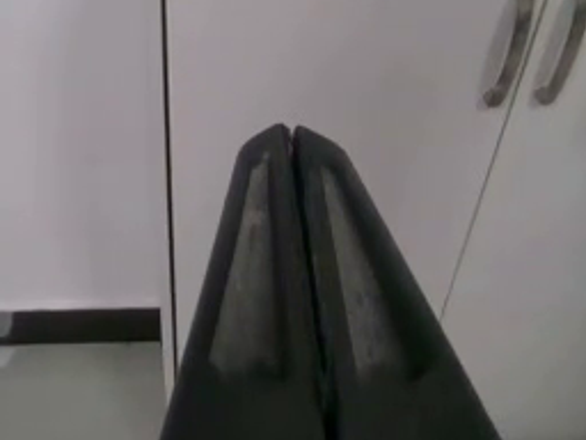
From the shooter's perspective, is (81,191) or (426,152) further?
(81,191)

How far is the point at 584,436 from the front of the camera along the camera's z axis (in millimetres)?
812

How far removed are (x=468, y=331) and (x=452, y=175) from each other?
7.30 inches

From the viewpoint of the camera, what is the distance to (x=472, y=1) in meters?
0.45

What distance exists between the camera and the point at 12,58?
67.9 cm

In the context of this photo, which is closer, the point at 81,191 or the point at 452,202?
the point at 452,202

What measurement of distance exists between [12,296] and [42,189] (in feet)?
0.60

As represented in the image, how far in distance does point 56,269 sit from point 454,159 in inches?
21.11

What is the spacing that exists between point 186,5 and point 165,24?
0.66 inches

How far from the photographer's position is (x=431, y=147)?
524mm

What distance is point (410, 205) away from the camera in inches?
21.99

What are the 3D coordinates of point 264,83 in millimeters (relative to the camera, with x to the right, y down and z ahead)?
(-19, -86, 469)

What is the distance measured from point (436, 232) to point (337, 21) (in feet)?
0.66

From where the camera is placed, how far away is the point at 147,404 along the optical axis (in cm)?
91.5

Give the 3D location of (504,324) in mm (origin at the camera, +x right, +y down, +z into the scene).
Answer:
(182, 90, 670)

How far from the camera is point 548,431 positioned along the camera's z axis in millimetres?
805

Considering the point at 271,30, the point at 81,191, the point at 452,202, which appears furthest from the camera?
the point at 81,191

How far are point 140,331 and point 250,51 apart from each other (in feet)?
1.94

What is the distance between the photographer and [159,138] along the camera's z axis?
1.587 ft

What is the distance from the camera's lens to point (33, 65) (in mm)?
688

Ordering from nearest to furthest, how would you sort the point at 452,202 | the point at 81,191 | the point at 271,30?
the point at 271,30, the point at 452,202, the point at 81,191

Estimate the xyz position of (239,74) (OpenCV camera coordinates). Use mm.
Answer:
(-35, -91, 461)
